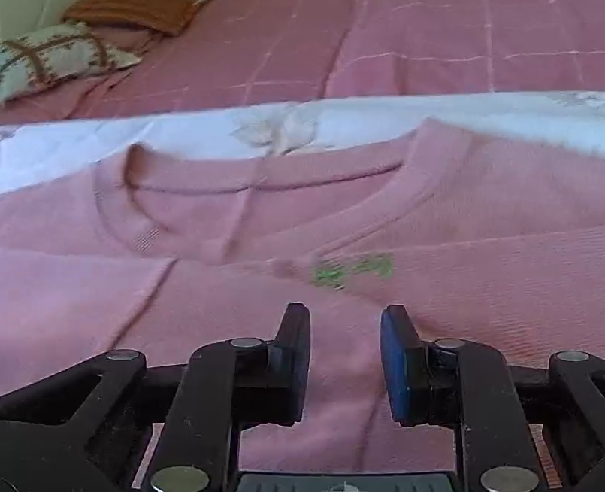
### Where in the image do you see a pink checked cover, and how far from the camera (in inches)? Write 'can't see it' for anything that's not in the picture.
(495, 24), 38 in

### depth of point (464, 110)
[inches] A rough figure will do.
~11 in

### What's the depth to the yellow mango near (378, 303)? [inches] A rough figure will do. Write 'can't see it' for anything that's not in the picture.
can't see it

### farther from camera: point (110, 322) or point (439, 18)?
Point (439, 18)

